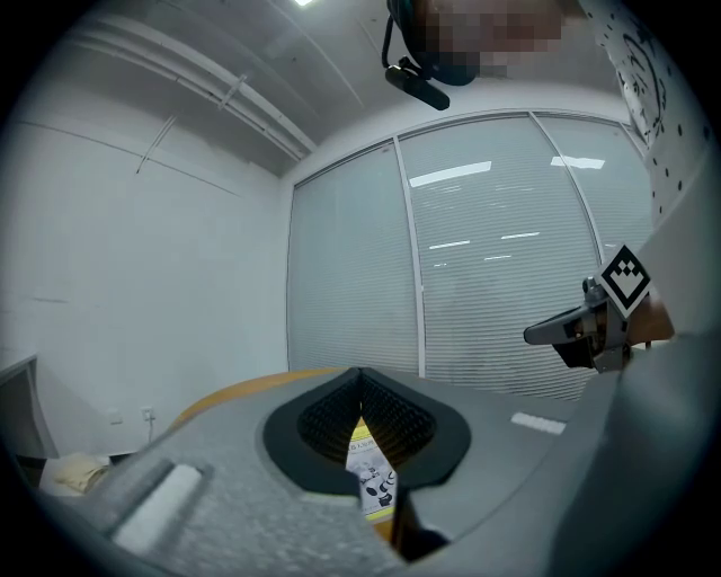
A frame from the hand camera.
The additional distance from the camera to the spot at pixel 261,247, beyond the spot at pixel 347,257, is 0.32 meters.
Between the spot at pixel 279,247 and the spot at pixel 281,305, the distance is 0.59 meters.
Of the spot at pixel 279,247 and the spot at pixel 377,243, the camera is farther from the spot at pixel 279,247.
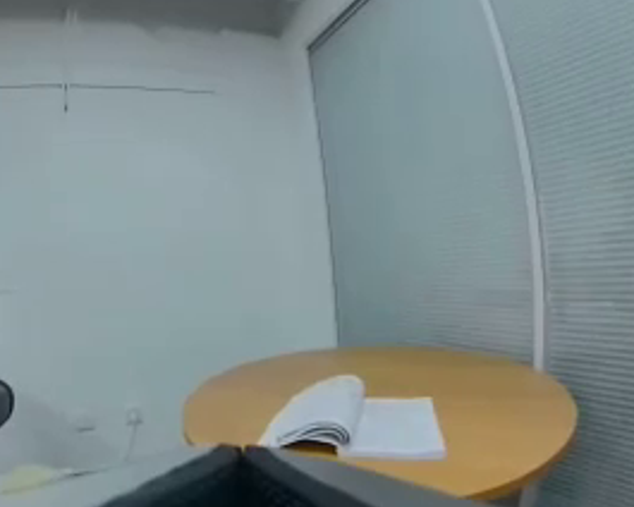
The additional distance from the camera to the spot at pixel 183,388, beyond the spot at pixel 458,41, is 0.45 meters.
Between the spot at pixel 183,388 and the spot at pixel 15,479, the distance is 0.94 meters.
